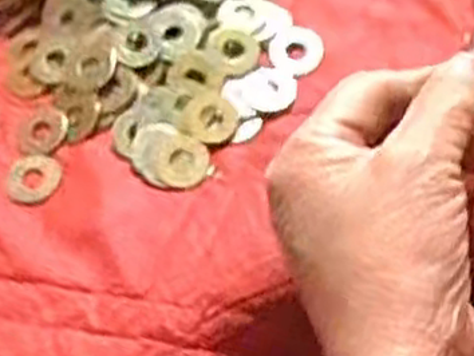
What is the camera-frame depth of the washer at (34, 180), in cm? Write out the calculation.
Edge pixels: (6, 180), (61, 180)
True size across the line of sight ≈ 2.4 cm
Size in the image = 61 - 6 = 55 px
Focal length ≈ 940 px
Depth = focal length × true size / size in the image = 940 × 2.4 / 55 = 41.0 cm
